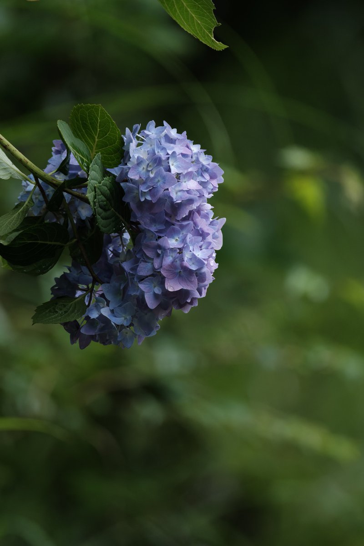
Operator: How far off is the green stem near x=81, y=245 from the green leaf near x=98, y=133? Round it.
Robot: The green leaf near x=98, y=133 and the green stem near x=81, y=245 sit about 4 inches from each other.
